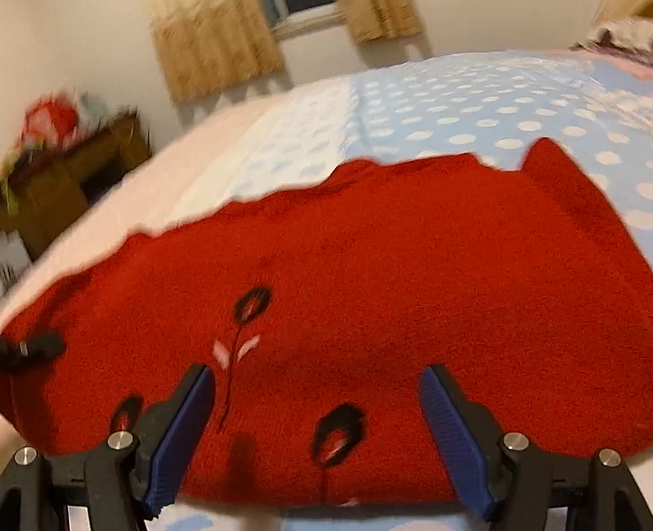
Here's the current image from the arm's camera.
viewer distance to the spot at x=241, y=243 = 23 centimeters
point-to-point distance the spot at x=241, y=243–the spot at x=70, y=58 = 283 centimeters
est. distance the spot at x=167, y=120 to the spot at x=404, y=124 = 220 centimeters
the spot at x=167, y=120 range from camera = 210 centimeters
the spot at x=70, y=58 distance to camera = 176 centimeters
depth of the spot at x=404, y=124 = 43 centimeters
